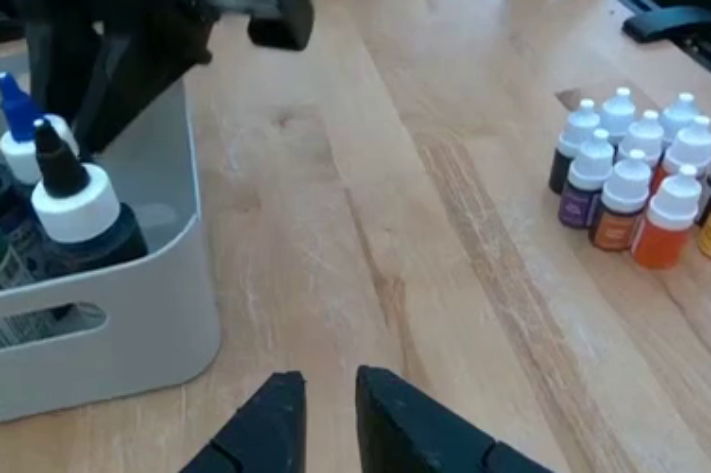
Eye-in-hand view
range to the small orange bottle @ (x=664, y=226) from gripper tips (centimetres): 21.6
